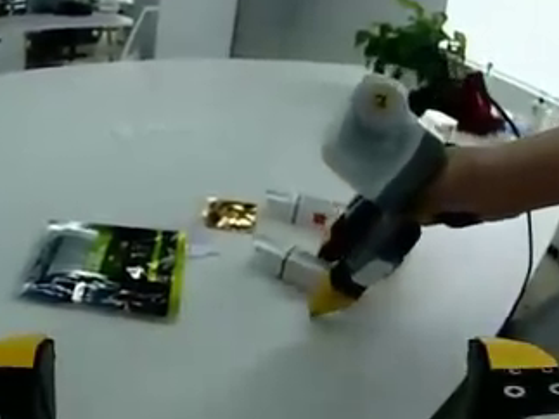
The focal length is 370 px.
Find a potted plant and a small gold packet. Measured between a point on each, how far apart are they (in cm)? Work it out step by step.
Potted plant: pixel (417, 52), depth ≈ 95.9 cm
Small gold packet: pixel (225, 213), depth ≈ 43.8 cm
Gap in the image plane ≈ 64.4 cm
Depth gap = 95.9 - 43.8 = 52.1 cm
Straight-line distance = √(gap in the image plane² + depth gap²) = √(64.4² + 52.1²) = 82.8 cm
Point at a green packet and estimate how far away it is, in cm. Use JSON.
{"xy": [102, 265], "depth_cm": 32.2}
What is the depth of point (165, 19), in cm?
266.9
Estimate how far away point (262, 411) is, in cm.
22.5
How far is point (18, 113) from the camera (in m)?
0.619
